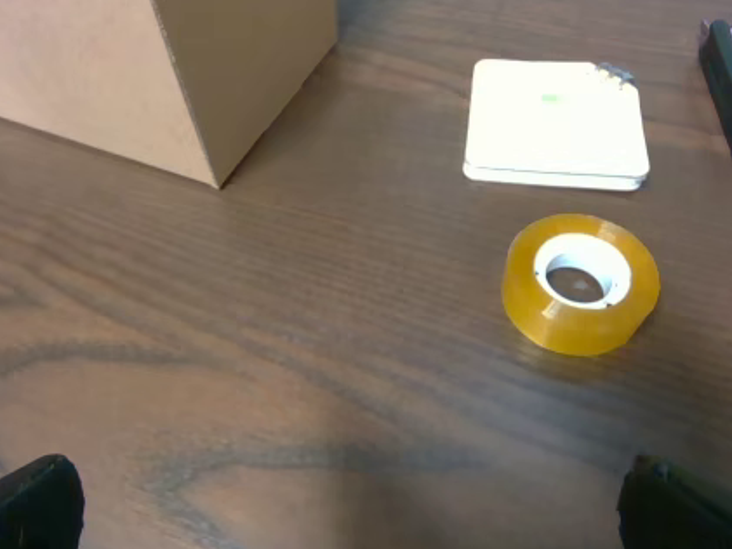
If the centre marker had to be moved to sit on the tape roll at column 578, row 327, should the marker go right or left?
(1) left
(2) right
2
Splitting the photo down the middle, which half would be wrong to throw away if the tape roll is needed, left or right?
(1) right
(2) left
1
